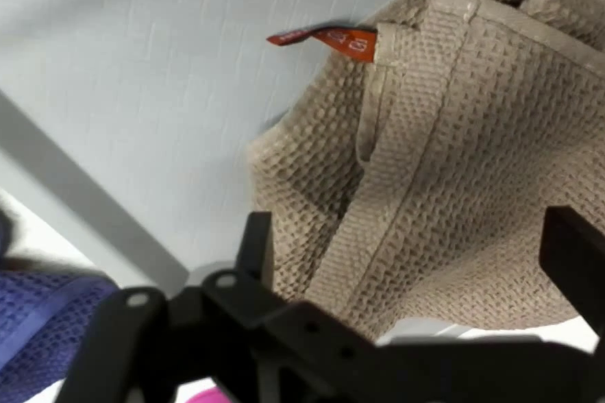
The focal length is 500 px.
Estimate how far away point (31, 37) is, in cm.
17.6
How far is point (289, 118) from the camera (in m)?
0.186
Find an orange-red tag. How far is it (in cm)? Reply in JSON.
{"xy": [353, 42], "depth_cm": 19.3}
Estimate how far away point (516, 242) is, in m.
0.213
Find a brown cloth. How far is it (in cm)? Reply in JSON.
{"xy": [499, 122], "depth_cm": 18.4}
